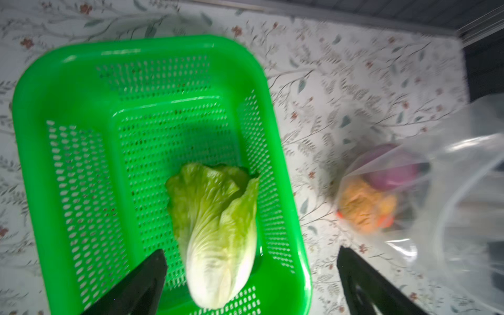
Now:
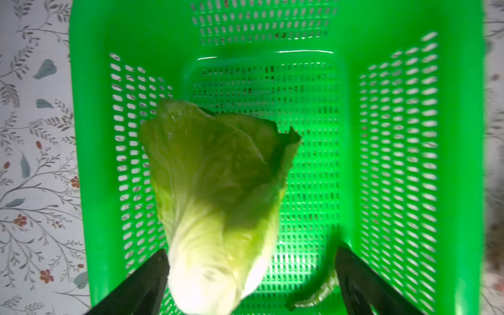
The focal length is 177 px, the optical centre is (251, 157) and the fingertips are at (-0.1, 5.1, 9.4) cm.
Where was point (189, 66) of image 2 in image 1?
[113, 116]
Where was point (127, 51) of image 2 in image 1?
[60, 116]
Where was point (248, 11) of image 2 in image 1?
[152, 73]
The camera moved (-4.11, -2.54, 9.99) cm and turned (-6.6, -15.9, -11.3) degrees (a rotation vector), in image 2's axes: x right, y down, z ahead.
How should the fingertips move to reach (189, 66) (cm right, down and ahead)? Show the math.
Match in image 1: (113, 116)
Lens distortion: small, but non-square pixels can throw off triangulation
Depth ≈ 20.1 cm
Right of the camera ≈ -7.1 cm
Down from the camera ≈ -9.7 cm
From the fingertips = (right, down, depth) - fingertips = (-7.1, -9.7, 20.1) - (-0.1, 5.1, 9.4) = (-7.0, -14.8, 10.7) cm
Between the fingers? no
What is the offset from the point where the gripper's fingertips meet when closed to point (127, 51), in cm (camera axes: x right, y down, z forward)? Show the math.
Match in image 1: (60, 116)
Lens distortion: small, but non-square pixels can throw off triangulation
Depth ≈ 13.7 cm
Right of the camera ≈ -9.7 cm
Down from the camera ≈ -7.7 cm
From the fingertips = (right, down, depth) - fingertips = (-9.7, -7.7, 13.7) - (-0.1, 5.1, 9.4) = (-9.6, -12.8, 4.3) cm
Between the fingers? no
